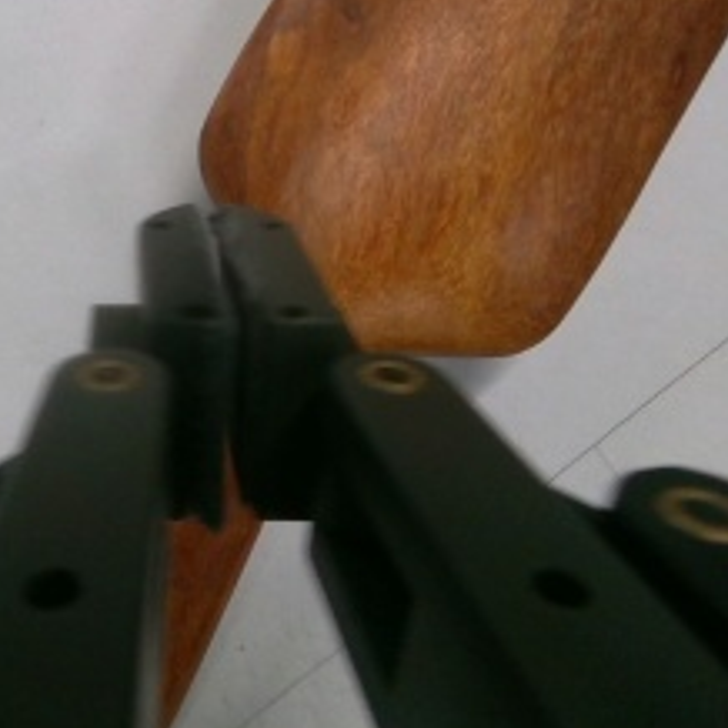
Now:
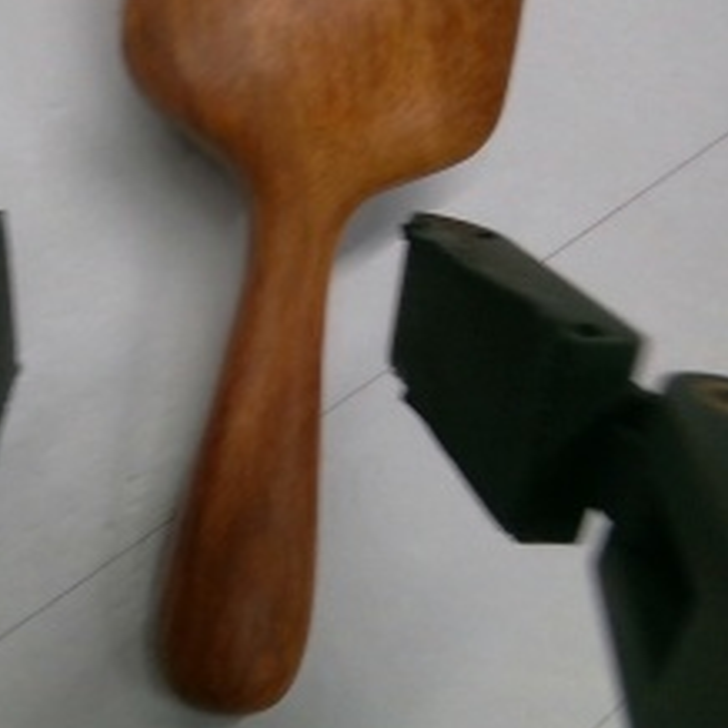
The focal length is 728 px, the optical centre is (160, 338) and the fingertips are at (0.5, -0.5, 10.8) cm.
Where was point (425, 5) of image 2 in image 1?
[504, 190]
